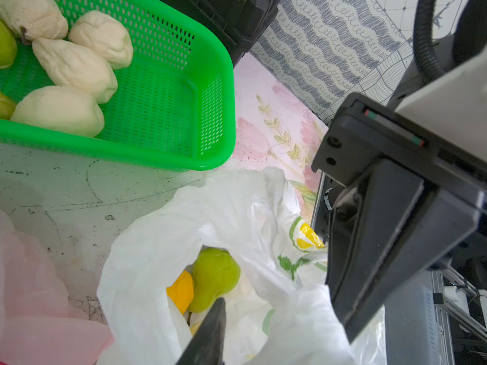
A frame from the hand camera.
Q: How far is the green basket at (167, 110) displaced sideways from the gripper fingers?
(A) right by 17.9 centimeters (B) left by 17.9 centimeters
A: (B) left by 17.9 centimeters
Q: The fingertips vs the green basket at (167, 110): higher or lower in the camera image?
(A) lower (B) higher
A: (A) lower
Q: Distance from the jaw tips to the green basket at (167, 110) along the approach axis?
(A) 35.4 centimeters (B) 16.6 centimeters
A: (A) 35.4 centimeters
